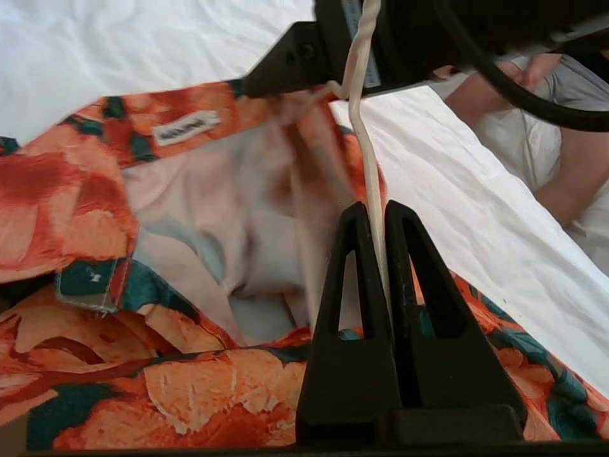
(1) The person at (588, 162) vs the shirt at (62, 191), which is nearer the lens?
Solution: The shirt, it seems.
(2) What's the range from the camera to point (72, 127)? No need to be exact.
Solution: Around 26 centimetres.
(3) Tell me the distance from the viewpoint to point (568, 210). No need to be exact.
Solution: About 103 centimetres.
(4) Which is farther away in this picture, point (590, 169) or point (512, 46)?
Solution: It would be point (590, 169).
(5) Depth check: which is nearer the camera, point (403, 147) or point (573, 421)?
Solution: Point (573, 421) is in front.
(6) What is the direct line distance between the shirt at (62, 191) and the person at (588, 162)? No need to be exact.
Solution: approx 118 centimetres
